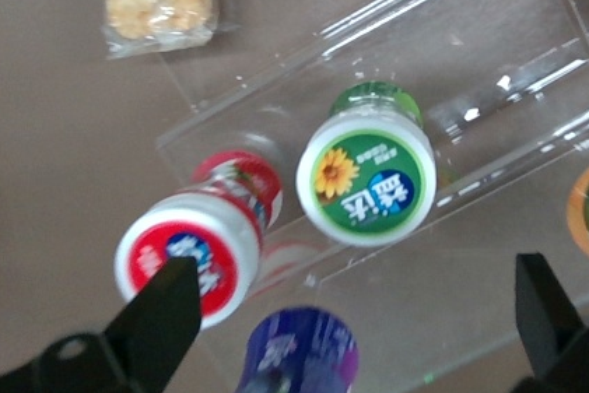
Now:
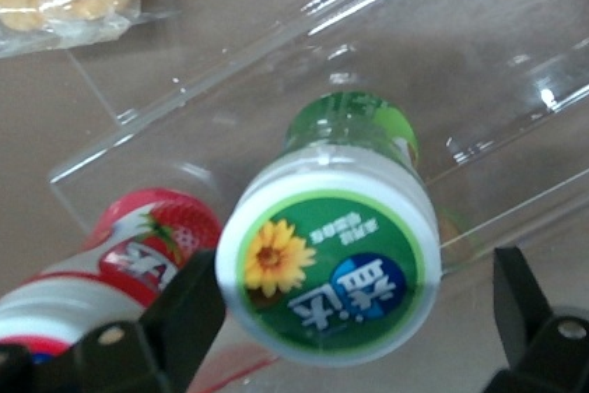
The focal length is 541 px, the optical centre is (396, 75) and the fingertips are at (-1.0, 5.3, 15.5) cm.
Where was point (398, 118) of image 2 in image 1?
[409, 99]
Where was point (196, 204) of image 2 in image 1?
[263, 162]
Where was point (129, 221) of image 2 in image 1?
[221, 169]
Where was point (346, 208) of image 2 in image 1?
[378, 141]
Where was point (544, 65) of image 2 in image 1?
[513, 64]
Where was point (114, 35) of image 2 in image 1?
[201, 42]
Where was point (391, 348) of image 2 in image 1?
[403, 234]
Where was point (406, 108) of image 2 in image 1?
[414, 94]
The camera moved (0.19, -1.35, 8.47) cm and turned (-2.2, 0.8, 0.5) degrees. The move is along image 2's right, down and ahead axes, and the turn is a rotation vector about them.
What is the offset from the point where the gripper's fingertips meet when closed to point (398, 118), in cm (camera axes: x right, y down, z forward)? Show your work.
Match in image 1: (409, 99)
Lens distortion: small
With the camera's turn undone = (409, 99) rotated by (2.2, -0.8, -0.5) degrees = (402, 78)
Disparity in y = 78 - 118 = -40 px
Pixels from centre = 78 - 75 = 3 px
Depth = (focal length * move down - pixels from centre * move ahead) / disparity = (541 * (-1.35) - 3 * 8.47) / (-40) = (-730.35 - 25.41) / (-40) = -755.76 / (-40) = 18.9 cm
Right of the camera = (x - centre x) * depth / focal length = (398 - 396) * 18.9 / 541 = 0.1 cm
Down from the camera = (y - centre y) * depth / focal length = (118 - 75) * 18.9 / 541 = 1.5 cm
From the fingertips = (right, down, depth) - fingertips = (0.1, 1.5, 18.9) - (-1.0, 5.3, 15.5) = (1.1, -3.8, 3.4) cm
Would closing now pinch that exact spot? no
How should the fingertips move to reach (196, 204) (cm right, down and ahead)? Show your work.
Match in image 1: (263, 162)
Lens distortion: small
With the camera's turn undone = (263, 162) rotated by (2.2, -0.8, -0.5) degrees = (256, 142)
Disparity in y = 142 - 204 = -62 px
Pixels from centre = 142 - 75 = 67 px
Depth = (focal length * move down - pixels from centre * move ahead) / disparity = (541 * (-1.35) - 67 * 8.47) / (-62) = (-730.35 - 567.49) / (-62) = -1297.84 / (-62) = 20.9 cm
Right of the camera = (x - centre x) * depth / focal length = (196 - 396) * 20.9 / 541 = -7.7 cm
Down from the camera = (y - centre y) * depth / focal length = (204 - 75) * 20.9 / 541 = 5.0 cm
From the fingertips = (right, down, depth) - fingertips = (-7.7, 5.0, 20.9) - (-1.0, 5.3, 15.5) = (-6.7, -0.3, 5.4) cm
Would closing now pinch that exact spot? no
